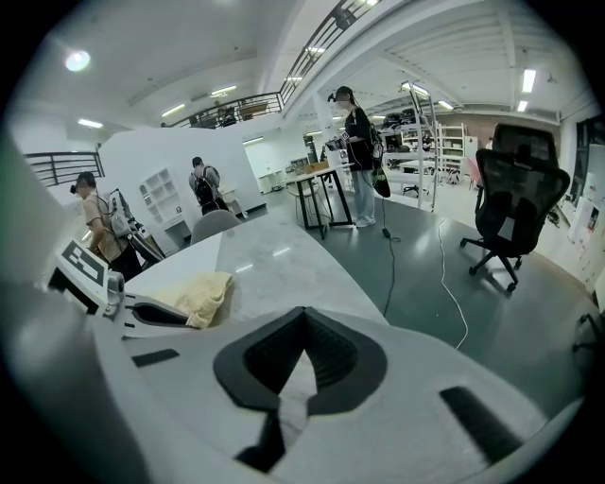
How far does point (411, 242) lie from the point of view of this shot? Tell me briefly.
Close to 4.1 feet.
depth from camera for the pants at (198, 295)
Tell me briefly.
Approximately 0.7 feet.
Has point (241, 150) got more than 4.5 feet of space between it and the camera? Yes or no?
Yes
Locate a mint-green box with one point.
No mint-green box in view, so I can't say.
